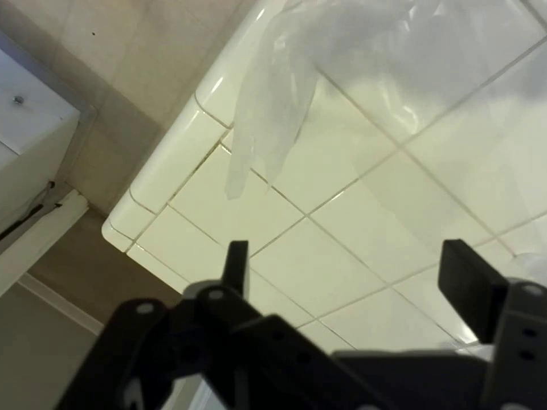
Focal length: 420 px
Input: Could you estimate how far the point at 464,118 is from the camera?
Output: Approx. 0.29 m.
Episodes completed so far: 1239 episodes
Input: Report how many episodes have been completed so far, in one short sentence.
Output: So far, 1239 episodes have been completed.
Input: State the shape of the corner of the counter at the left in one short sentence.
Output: The corner of the counter is rounded.
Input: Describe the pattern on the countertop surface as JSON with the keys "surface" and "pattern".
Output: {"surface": "countertop", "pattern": "grid of grout lines"}
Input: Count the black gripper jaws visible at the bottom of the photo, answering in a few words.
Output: Two gripper jaws
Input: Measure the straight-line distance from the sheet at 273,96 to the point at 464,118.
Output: Approx. 0.14 m.
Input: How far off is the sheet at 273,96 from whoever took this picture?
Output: Approx. 0.32 m.
